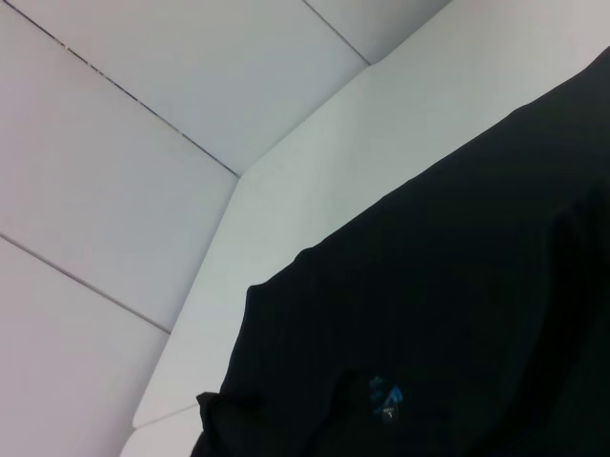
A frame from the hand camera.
1. Give me the depth of the surface at column 363, row 389. Use cm.
47.8
2. Give the 3D distance separating the surface at column 33, row 59 and the surface at column 100, row 288. Use cm.
41.9
3. What is the distance between the camera and the surface at column 336, row 29 in cm?
94.2
4. The surface at column 100, row 288 is how far from the camera in cm?
94.0
5. Depth comparison between the surface at column 376, row 344 and the surface at column 33, row 59: which is farther?
surface at column 33, row 59
6. What's the distance between the surface at column 376, row 344 and the surface at column 136, row 402 in cm?
54.7
7. Estimate depth: the surface at column 469, row 244. Use cm.
48.3
